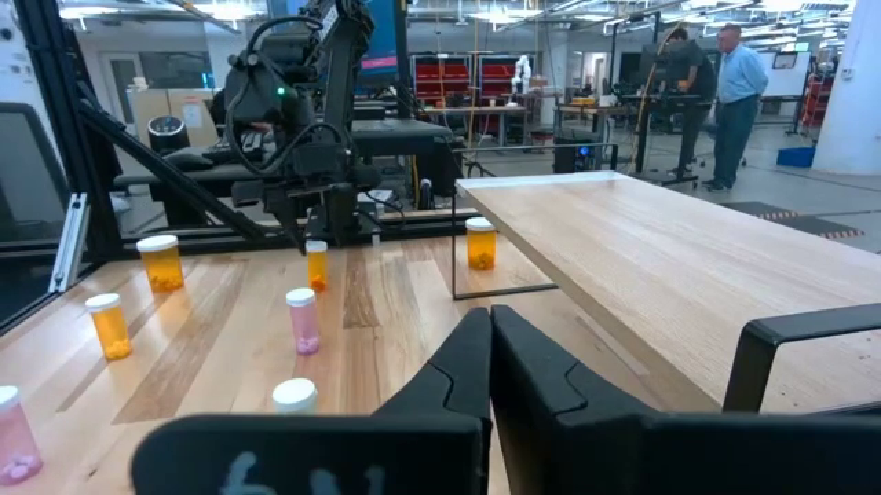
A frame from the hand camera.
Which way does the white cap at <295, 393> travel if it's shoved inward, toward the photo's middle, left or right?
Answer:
Right.
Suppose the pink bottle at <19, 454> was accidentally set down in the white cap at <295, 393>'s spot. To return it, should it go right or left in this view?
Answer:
Left.
